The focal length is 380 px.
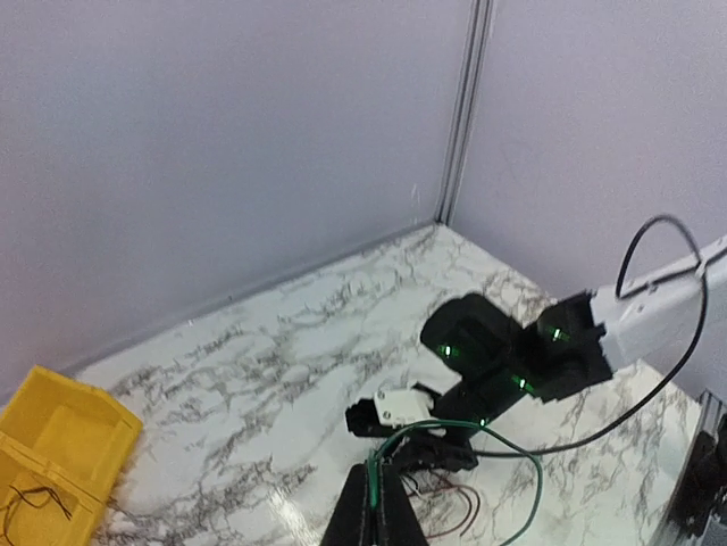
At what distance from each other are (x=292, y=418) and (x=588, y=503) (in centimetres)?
40.6

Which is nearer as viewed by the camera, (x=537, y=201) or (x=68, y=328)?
(x=68, y=328)

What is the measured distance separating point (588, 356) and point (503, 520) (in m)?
0.237

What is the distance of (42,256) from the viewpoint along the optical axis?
38.6cm

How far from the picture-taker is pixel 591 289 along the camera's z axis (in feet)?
2.275

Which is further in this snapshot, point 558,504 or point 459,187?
point 459,187

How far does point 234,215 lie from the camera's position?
0.571 meters

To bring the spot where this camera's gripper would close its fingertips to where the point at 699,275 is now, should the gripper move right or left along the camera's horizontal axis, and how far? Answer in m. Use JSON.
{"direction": "right", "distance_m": 0.266}

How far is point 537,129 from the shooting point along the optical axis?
66.6 centimetres

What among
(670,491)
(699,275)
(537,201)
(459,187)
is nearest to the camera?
(699,275)

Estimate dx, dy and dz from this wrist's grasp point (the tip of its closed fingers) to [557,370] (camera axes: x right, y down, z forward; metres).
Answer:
(0.158, 0.023, 0.202)

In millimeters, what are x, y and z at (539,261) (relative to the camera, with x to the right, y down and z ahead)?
(366, -43, 778)

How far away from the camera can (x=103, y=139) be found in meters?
0.376

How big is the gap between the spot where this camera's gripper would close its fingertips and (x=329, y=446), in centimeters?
38.4

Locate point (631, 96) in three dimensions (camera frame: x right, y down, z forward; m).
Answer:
(0.441, -0.312, 0.495)

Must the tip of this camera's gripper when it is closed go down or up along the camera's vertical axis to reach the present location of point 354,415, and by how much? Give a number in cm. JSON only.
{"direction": "down", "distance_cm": 7.0}

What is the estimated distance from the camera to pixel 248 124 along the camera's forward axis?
502mm

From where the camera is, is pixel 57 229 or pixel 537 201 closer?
pixel 57 229

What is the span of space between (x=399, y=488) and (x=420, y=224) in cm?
84.1

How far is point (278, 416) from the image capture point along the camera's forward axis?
0.468m

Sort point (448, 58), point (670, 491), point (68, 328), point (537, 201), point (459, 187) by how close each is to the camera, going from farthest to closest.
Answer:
point (459, 187) > point (537, 201) > point (448, 58) > point (68, 328) > point (670, 491)

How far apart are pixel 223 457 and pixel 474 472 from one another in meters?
0.309

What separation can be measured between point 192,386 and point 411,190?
1.923 feet

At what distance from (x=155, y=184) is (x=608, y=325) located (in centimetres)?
55.0

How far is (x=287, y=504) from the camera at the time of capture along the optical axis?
37.6cm

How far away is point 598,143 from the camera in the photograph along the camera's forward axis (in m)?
0.580

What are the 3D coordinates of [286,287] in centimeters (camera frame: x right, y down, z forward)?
(-14.9, 1.1, 67.1)
